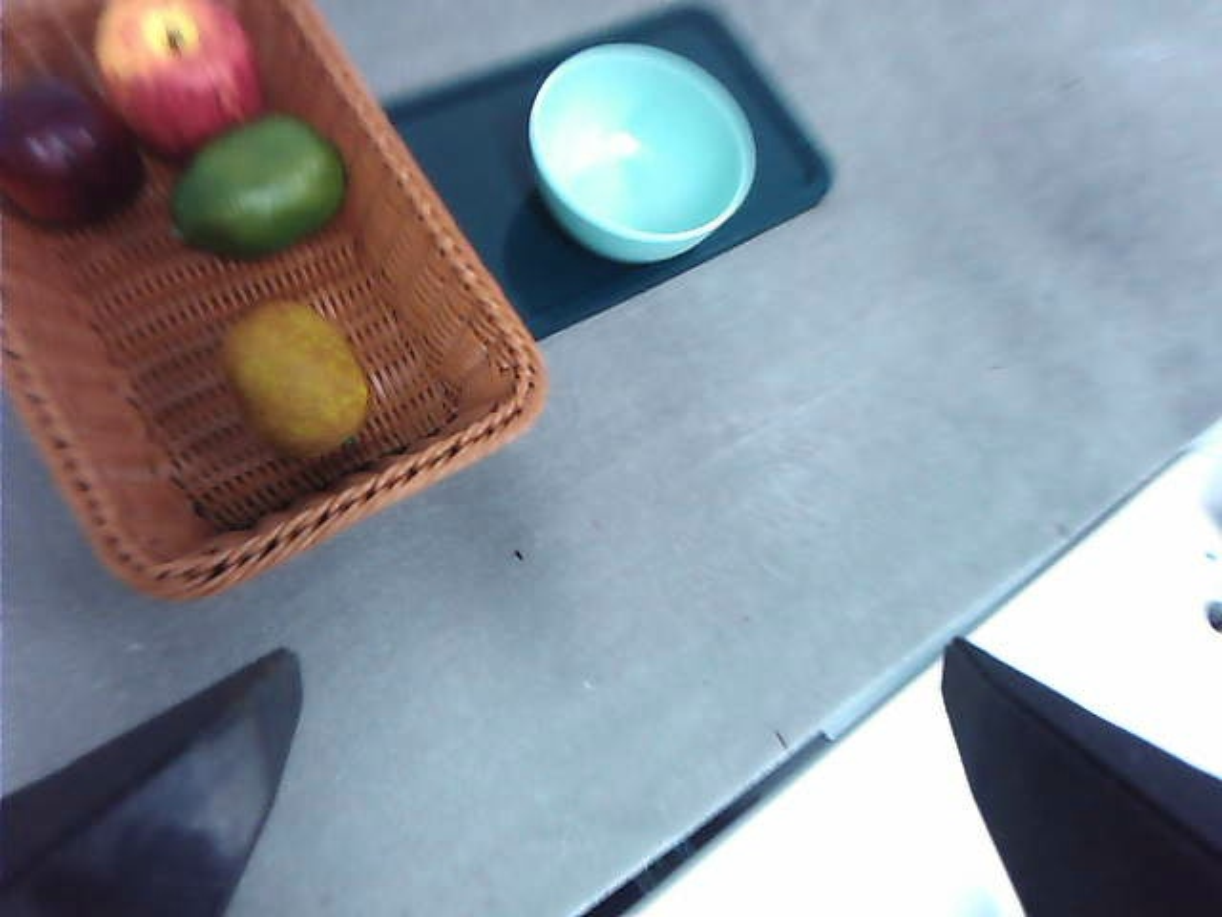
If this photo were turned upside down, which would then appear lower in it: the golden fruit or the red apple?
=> the red apple
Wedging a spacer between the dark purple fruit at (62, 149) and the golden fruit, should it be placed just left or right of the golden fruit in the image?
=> left
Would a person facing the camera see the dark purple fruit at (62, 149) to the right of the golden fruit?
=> yes
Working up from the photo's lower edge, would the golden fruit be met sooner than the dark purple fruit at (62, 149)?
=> yes
